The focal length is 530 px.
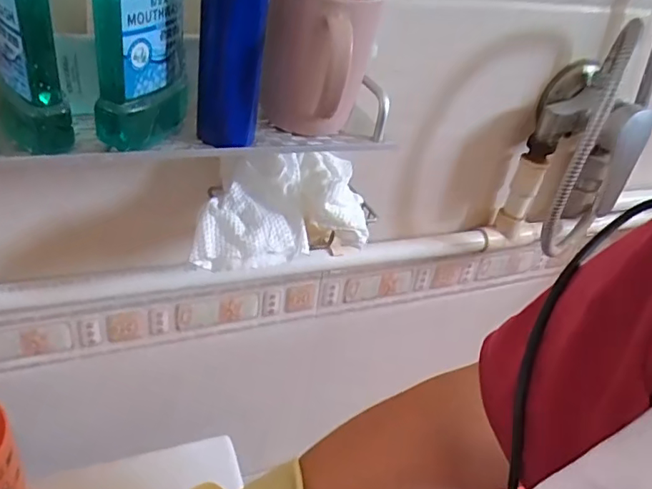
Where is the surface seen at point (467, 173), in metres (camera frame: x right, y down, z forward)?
(0.171, -0.087, 0.650)

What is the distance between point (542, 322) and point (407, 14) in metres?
0.33

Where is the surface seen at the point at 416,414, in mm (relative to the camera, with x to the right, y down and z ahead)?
(59, 112, 355)

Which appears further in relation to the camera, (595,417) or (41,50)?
(41,50)

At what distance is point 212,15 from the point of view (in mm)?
322

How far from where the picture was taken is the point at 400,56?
51.7 cm

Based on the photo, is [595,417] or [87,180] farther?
[87,180]

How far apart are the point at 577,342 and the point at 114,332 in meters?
0.47

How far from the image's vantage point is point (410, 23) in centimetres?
50.2

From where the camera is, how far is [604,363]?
21.5cm

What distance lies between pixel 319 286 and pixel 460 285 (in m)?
0.22

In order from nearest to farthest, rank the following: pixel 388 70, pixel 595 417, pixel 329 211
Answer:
pixel 595 417 → pixel 329 211 → pixel 388 70

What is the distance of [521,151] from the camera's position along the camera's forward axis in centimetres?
64.6

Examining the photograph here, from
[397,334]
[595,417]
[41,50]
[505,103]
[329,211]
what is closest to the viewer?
[595,417]

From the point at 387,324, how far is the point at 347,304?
0.09 metres

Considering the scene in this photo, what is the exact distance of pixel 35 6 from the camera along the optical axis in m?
0.26

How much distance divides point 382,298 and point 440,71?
11.66 inches

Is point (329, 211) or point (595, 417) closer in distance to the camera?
point (595, 417)

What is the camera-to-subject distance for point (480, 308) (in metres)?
0.78

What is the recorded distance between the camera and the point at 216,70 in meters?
0.34

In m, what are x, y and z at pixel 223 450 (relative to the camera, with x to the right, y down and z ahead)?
(-0.101, 0.202, 0.519)

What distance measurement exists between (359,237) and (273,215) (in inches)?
2.99

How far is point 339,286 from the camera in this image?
65.9 centimetres
